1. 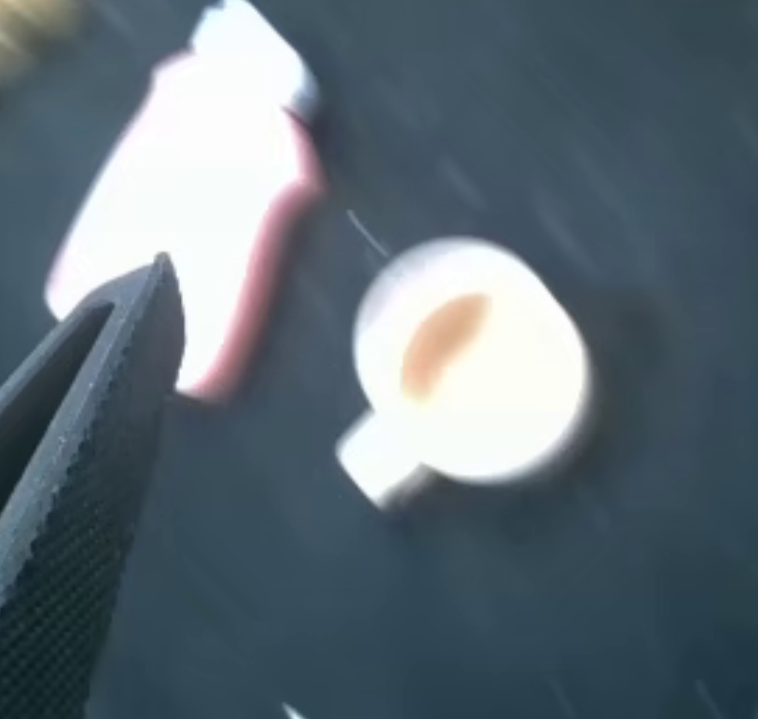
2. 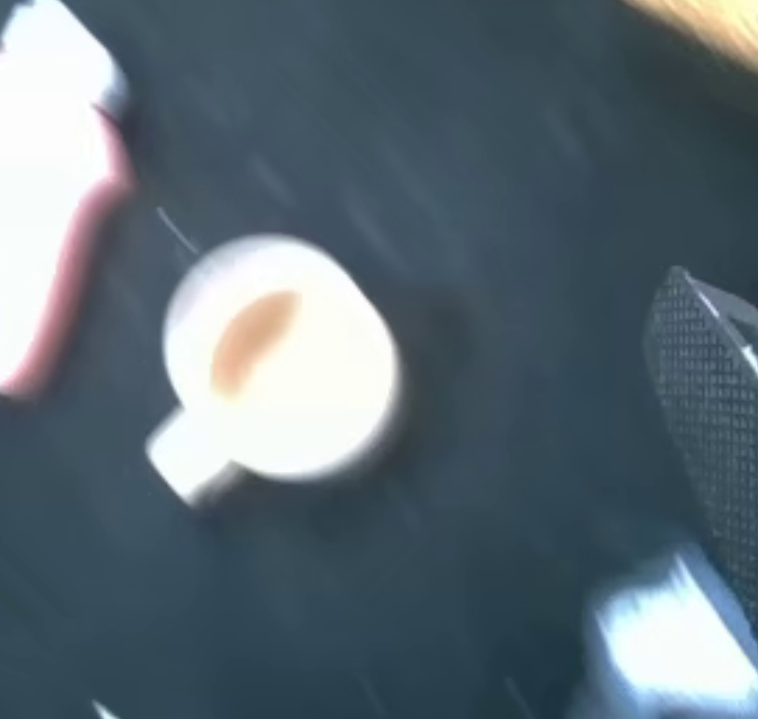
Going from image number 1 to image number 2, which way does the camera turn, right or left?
right
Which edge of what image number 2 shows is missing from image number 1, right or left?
right
